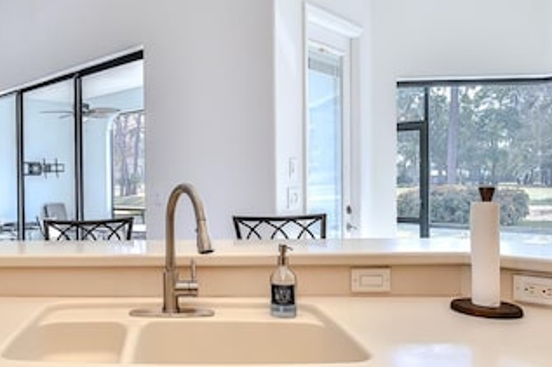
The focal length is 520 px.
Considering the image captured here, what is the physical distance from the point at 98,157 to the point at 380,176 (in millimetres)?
2365

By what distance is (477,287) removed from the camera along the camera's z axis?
1431 millimetres

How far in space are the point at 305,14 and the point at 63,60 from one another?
207 cm

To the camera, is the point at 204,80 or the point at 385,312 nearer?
the point at 385,312

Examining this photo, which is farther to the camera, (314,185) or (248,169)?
(314,185)

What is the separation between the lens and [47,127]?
4.66 meters

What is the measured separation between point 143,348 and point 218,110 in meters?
2.21

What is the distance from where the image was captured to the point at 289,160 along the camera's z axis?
328 centimetres

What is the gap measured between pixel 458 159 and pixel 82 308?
406 centimetres

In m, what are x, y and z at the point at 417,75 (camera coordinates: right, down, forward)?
(1.13, -0.90, 4.75)

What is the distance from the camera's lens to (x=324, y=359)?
1.31 m

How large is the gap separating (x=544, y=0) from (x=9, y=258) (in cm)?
469

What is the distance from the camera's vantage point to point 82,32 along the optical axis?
13.1ft

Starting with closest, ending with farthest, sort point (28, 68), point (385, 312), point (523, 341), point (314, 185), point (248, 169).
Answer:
point (523, 341) → point (385, 312) → point (248, 169) → point (314, 185) → point (28, 68)

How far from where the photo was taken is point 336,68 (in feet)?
13.8

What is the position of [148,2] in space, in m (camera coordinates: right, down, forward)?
(-0.90, -1.27, 3.57)

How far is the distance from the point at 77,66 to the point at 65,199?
125cm

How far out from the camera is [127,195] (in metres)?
3.96

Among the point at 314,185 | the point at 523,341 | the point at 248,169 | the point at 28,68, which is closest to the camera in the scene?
the point at 523,341

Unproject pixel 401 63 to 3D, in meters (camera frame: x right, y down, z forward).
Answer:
(1.00, -1.00, 4.73)

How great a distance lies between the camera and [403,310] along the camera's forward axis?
143cm

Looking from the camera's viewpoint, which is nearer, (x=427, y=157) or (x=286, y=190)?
(x=286, y=190)
